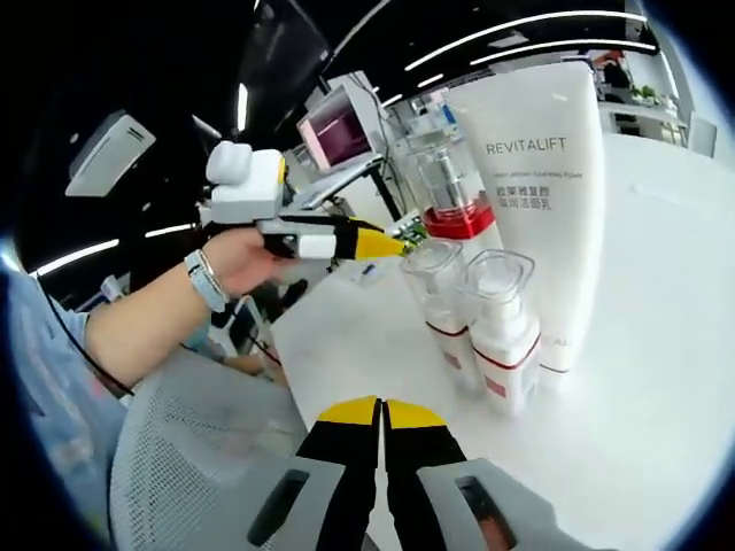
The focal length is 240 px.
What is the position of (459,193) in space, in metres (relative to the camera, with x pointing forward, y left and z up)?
(0.114, -0.039, 0.048)

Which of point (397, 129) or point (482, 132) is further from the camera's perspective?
point (397, 129)

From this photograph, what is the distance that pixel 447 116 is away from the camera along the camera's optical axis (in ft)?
7.57

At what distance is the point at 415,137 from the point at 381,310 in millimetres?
3208

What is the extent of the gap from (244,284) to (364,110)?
0.57m

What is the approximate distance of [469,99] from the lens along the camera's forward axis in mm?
67

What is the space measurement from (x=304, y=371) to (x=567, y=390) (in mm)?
283

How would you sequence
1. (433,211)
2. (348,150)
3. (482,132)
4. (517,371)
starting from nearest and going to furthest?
(482,132) → (517,371) → (433,211) → (348,150)

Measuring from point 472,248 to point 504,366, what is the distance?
61 mm

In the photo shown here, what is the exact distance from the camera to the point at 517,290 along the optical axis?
0.08 metres

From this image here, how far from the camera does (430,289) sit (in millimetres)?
119

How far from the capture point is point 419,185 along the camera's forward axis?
121 millimetres

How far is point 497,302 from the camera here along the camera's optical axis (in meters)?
0.08

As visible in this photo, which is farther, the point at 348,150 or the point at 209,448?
the point at 348,150

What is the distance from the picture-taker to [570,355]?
103 millimetres

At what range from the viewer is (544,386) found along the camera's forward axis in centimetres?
13.9

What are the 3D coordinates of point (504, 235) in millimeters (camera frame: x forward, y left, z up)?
(96, -54, 23)
